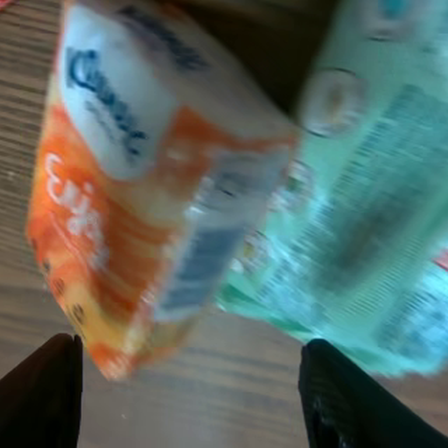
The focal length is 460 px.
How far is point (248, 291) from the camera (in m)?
0.110
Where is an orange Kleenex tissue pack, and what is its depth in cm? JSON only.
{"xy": [165, 149], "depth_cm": 7.6}
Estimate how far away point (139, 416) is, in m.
0.211
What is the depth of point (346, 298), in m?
0.107
